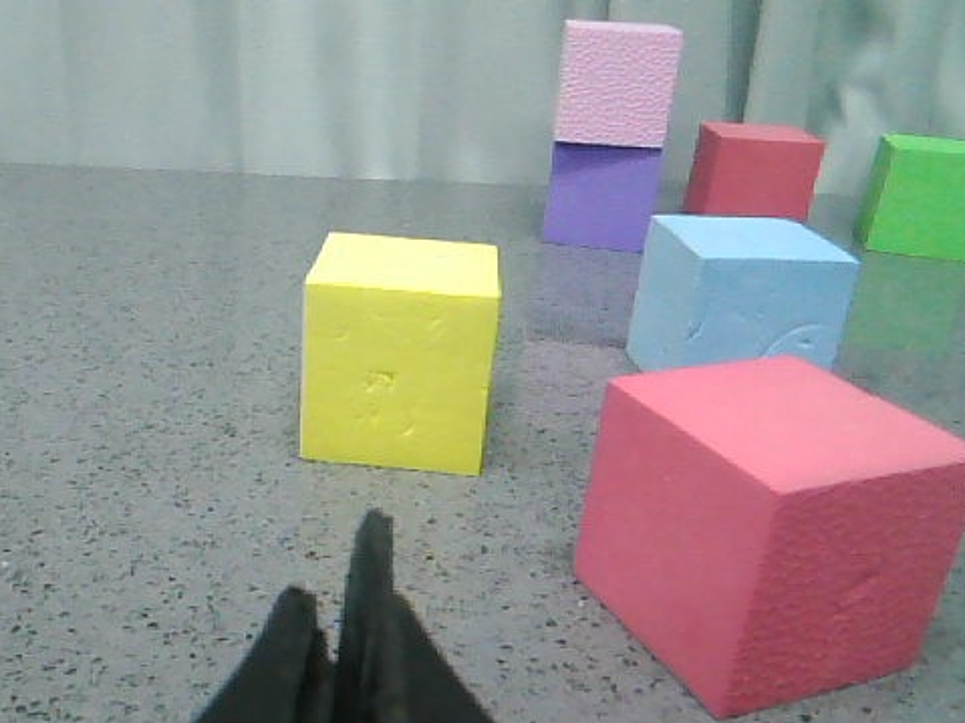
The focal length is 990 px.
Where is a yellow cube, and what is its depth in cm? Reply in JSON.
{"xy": [401, 353], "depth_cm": 30.7}
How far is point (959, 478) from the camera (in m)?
0.217
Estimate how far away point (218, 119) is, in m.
0.717
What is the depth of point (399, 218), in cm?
63.2
